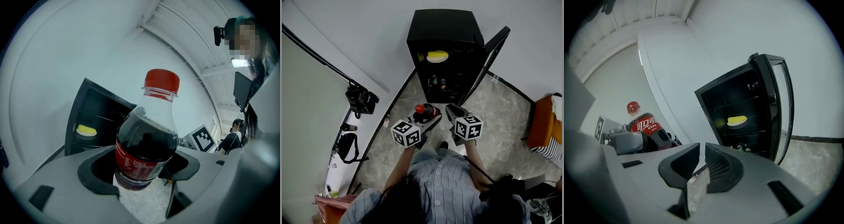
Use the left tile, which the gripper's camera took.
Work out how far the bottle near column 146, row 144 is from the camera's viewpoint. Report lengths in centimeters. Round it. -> About 7 centimeters from the camera.
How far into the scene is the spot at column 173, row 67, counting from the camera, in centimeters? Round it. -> Maybe 123 centimeters.
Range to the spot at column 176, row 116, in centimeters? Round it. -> Close to 137 centimeters.
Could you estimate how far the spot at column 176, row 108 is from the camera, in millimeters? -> About 1346 millimeters from the camera.
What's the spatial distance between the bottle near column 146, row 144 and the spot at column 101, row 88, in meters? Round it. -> roughly 0.34 meters
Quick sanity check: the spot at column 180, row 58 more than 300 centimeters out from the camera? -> nope
